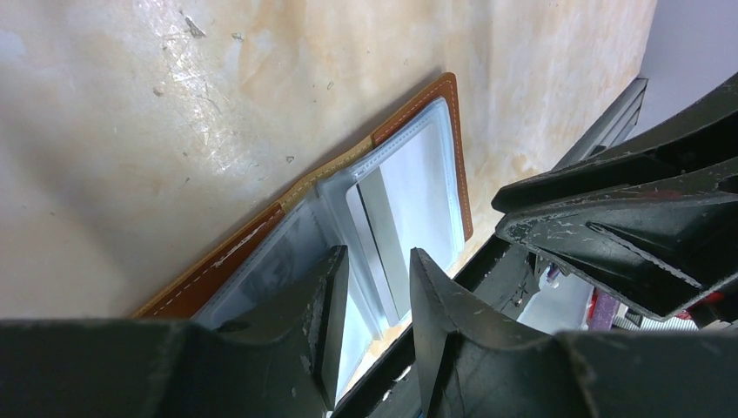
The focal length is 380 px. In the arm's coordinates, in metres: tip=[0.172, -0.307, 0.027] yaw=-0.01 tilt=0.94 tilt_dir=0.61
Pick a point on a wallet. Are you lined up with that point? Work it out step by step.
Wallet: pixel (380, 204)
Where the gripper would land if it went straight down: (358, 250)
Gap right in the picture ≈ 0.013 m
Gap up in the picture ≈ 0.016 m
Picture right, in the arm's axes = (cos(yaw), sin(yaw)) = (cos(-0.01), sin(-0.01)) = (1.000, -0.010)
Picture up, in the arm's axes = (-sin(yaw), cos(yaw)) = (0.010, 1.000)
Move = gap right · picture right + gap up · picture up = 0.013 · (1.000, -0.010) + 0.016 · (0.010, 1.000) = (0.013, 0.016) m
Target = tip + move = (0.172, -0.307) + (0.013, 0.016) = (0.185, -0.291) m
Distance to move = √(0.013² + 0.016²) = 0.021 m
Lined up (within 0.02 m)? 0.021 ≥ 0.02, so no
